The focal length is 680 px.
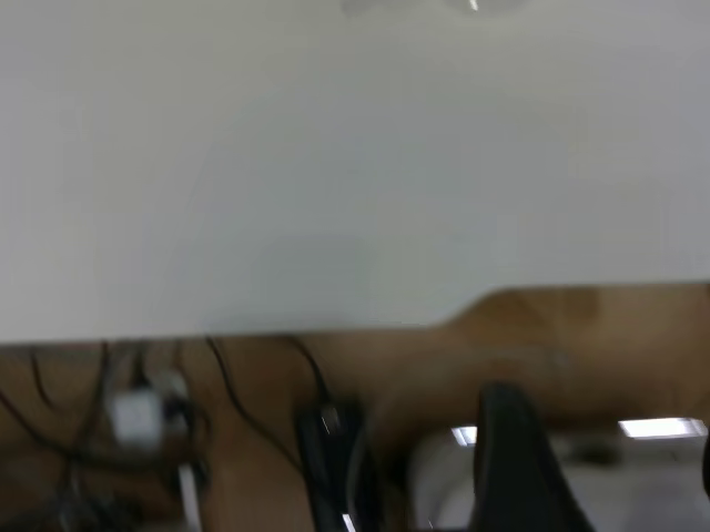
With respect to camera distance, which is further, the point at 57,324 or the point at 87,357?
the point at 87,357

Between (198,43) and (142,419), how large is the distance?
0.625 meters

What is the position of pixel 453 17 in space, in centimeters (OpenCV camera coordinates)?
(6.3, -17.9, 47.6)

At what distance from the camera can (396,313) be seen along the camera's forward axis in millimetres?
468

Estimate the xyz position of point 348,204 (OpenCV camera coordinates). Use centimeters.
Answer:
(-0.9, -4.8, 47.0)

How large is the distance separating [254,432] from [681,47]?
697mm

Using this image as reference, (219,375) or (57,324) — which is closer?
(57,324)

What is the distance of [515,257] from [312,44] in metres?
0.204

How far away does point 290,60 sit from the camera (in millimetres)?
471

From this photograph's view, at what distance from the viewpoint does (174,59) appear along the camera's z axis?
18.42 inches

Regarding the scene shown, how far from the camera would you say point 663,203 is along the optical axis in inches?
18.84

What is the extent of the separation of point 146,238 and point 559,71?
308 millimetres

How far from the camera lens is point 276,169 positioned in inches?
18.45

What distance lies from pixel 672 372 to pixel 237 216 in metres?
0.769

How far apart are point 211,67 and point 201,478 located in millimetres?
634

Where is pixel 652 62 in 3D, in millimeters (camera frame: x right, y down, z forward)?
(204, -149, 482)

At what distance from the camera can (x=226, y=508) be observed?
3.037 feet

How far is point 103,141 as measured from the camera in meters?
0.464

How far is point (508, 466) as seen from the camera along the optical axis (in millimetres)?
95

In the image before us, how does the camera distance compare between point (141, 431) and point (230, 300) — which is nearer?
point (230, 300)

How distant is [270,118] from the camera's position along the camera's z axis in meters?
0.470
